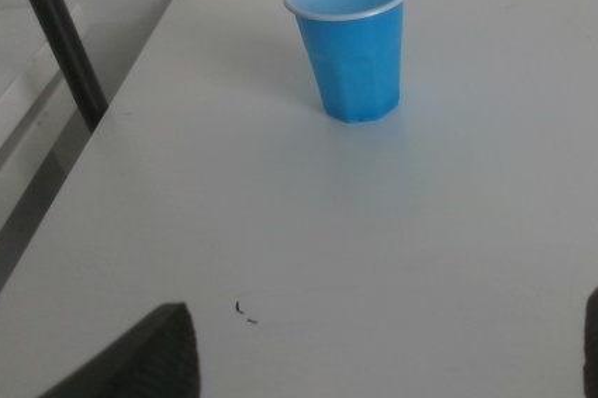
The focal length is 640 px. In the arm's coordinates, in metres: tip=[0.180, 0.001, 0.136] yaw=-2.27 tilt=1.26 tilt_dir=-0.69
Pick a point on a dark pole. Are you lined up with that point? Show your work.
Dark pole: at (54, 16)
Where the gripper would land if it went straight down: below the picture
Gap right in the picture ≈ -0.212 m
Gap up in the picture ≈ 0.322 m
Picture right, in the arm's axes = (cos(yaw), sin(yaw)) = (cos(-2.27), sin(-2.27)) = (-0.644, -0.765)
Picture up, in the arm's axes = (-sin(yaw), cos(yaw)) = (0.765, -0.644)
Move = gap right × picture right + gap up × picture up = -0.212 × (-0.644, -0.765) + 0.322 × (0.765, -0.644) = (0.383, -0.045) m
New position = tip + move = (0.180, 0.001) + (0.383, -0.045) = (0.563, -0.044) m
Length of the move = √(0.383² + (-0.045)²) = 0.386 m
Lined up (within 0.02 m)? 0.386 ≥ 0.02, so no
